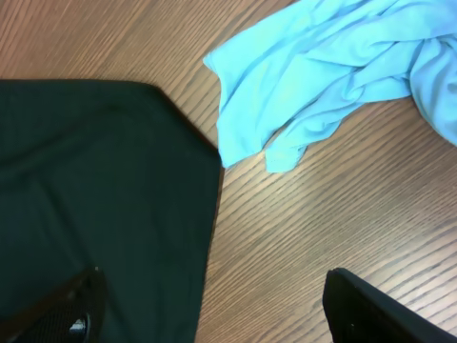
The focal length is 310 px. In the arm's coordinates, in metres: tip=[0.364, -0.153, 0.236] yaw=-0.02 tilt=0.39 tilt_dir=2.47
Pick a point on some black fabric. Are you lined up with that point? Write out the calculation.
Black fabric: pixel (80, 191)
Going straight down, the gripper lands at: (287, 162)
Offset right in the picture ≈ -0.276 m
Offset up in the picture ≈ -0.059 m
Picture right, in the arm's axes = (cos(yaw), sin(yaw)) = (cos(-0.02), sin(-0.02)) = (1.000, -0.020)
Picture up, in the arm's axes = (-sin(yaw), cos(yaw)) = (0.020, 1.000)
Move = offset right · picture right + offset up · picture up = -0.276 · (1.000, -0.020) + (-0.059) · (0.020, 1.000) = (-0.277, -0.053) m
New position = tip + move = (0.364, -0.153) + (-0.277, -0.053) = (0.087, -0.206) m
Length of the move = √((-0.277)² + (-0.053)²) = 0.282 m
Lined up (within 0.02 m)? 0.282 ≥ 0.02, so no
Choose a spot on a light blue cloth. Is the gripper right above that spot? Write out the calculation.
Light blue cloth: pixel (336, 55)
Going straight down, the gripper lands at: (287, 162)
Offset right in the picture ≈ 0.038 m
Offset up in the picture ≈ 0.097 m
Picture right, in the arm's axes = (cos(yaw), sin(yaw)) = (cos(-0.02), sin(-0.02)) = (1.000, -0.020)
Picture up, in the arm's axes = (-sin(yaw), cos(yaw)) = (0.020, 1.000)
Move = offset right · picture right + offset up · picture up = 0.038 · (1.000, -0.020) + 0.097 · (0.020, 1.000) = (0.040, 0.096) m
New position = tip + move = (0.364, -0.153) + (0.040, 0.096) = (0.404, -0.057) m
Length of the move = √(0.040² + 0.096²) = 0.104 m
Lined up (within 0.02 m)? 0.104 ≥ 0.02, so no
